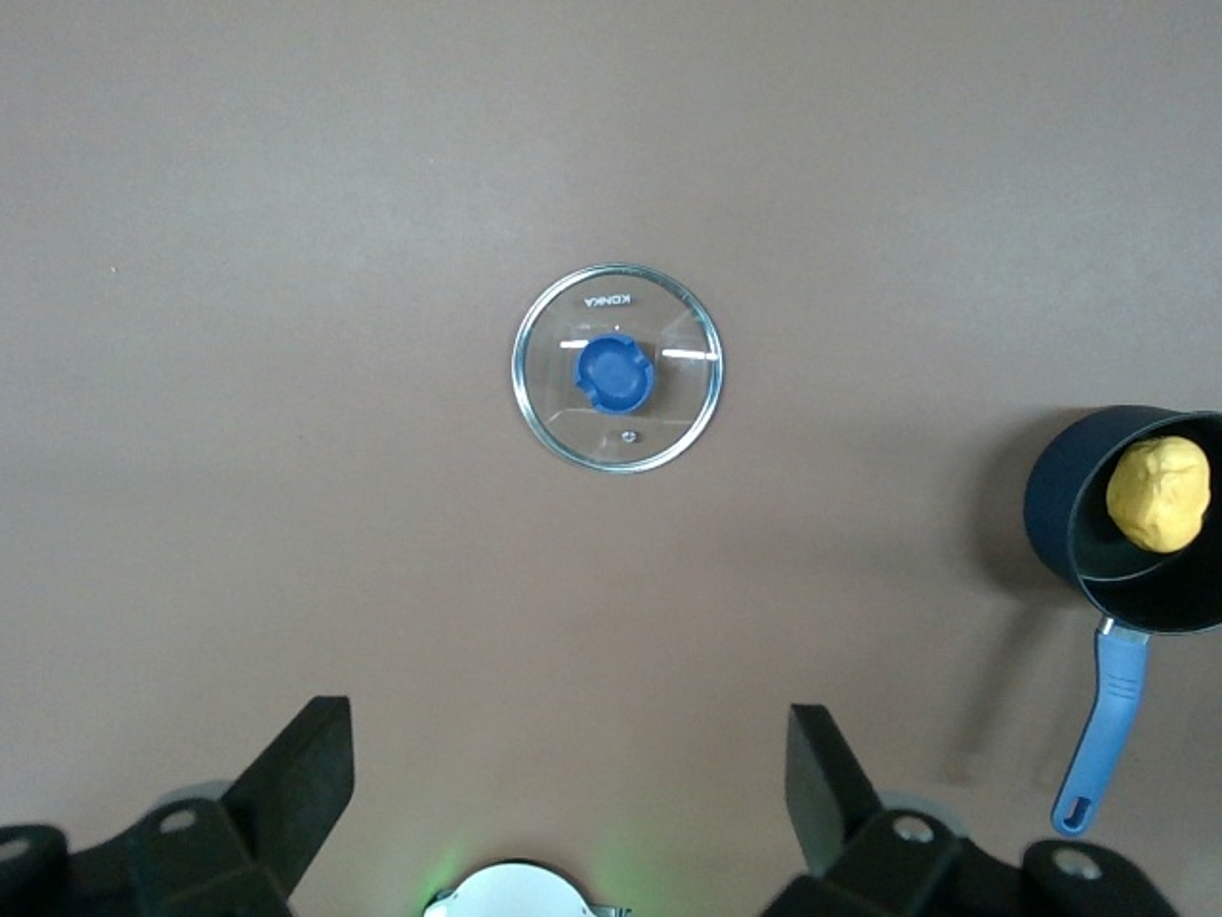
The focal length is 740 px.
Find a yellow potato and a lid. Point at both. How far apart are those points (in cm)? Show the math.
Yellow potato: at (1159, 482), depth ~ 55.7 cm
Lid: at (617, 352), depth ~ 56.0 cm
Offset in the image plane ~ 42.4 cm
Depth offset = 56.0 - 55.7 = 0.3 cm
Total distance = sqrt(offset in the image plane**2 + depth offset**2) = sqrt(42.4**2 + 0.3**2) = 42.4 cm
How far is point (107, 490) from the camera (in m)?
0.658
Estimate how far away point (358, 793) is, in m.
0.710
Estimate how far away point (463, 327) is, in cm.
61.4
